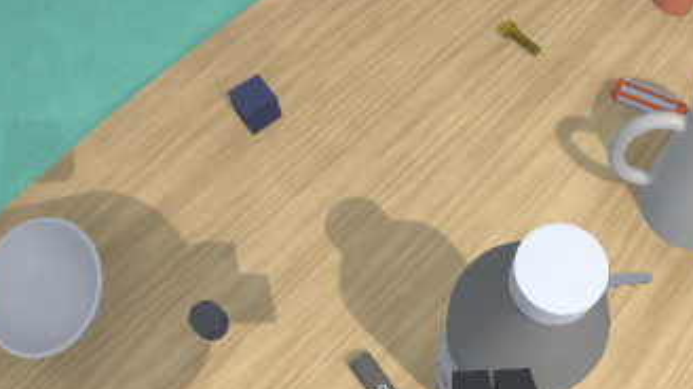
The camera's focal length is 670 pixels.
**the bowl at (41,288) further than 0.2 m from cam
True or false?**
true

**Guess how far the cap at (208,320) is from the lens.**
0.388 m

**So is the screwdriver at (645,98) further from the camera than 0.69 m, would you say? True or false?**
false

